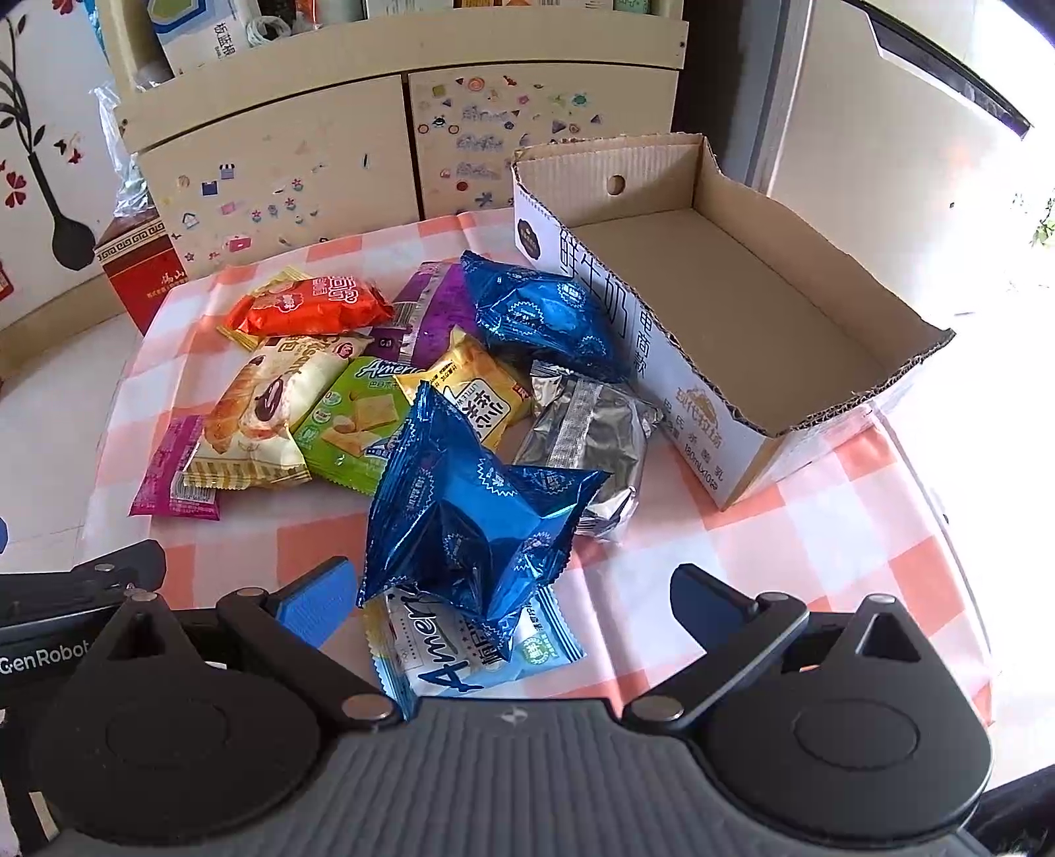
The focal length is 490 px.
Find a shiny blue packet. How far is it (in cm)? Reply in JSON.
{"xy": [470, 531], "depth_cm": 17.4}
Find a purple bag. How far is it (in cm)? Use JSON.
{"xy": [434, 302], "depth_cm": 29.9}
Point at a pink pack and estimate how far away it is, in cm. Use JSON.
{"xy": [163, 492], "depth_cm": 23.6}
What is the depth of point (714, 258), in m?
0.364
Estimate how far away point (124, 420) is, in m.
0.292
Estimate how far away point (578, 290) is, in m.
0.263
